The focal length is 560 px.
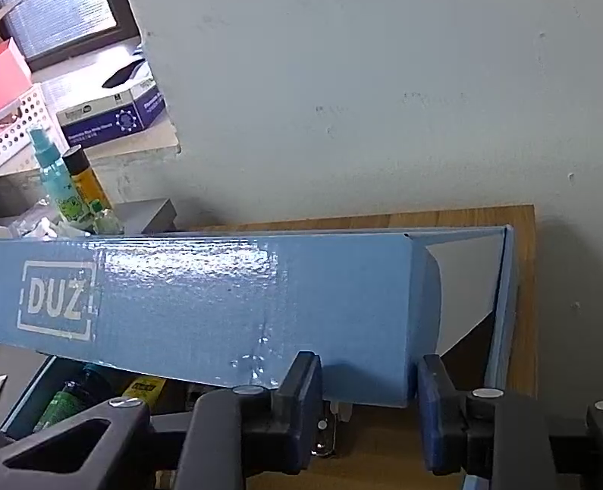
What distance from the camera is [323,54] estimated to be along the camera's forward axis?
48.7 centimetres

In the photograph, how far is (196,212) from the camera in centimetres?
67.4

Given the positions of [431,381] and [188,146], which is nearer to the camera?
[431,381]

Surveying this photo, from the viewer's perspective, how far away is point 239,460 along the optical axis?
74 mm

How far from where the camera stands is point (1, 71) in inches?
32.98

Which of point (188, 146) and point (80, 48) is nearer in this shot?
point (188, 146)

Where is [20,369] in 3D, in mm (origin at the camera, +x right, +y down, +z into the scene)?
(-258, 113, 460)

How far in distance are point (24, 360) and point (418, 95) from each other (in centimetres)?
43.1

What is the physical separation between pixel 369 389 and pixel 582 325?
0.517 metres

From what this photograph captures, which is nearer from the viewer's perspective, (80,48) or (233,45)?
(233,45)

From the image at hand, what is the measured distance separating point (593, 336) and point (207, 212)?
18.45 inches

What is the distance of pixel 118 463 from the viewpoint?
72 millimetres

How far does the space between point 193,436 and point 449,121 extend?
448 mm

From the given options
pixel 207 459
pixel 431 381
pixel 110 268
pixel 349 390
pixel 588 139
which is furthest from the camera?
pixel 588 139

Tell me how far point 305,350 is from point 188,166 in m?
0.523

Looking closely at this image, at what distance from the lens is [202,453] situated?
75mm

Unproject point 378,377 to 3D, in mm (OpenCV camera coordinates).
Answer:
(18, 32, 132)

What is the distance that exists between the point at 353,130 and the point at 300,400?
0.446 meters

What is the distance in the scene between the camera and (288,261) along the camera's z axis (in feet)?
0.483

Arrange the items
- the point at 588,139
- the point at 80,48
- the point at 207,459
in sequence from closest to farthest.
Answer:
the point at 207,459 → the point at 588,139 → the point at 80,48

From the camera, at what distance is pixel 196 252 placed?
0.163 metres

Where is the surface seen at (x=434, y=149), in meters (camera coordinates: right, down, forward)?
(0.121, -0.088, 0.503)

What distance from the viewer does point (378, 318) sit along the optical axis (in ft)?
0.439
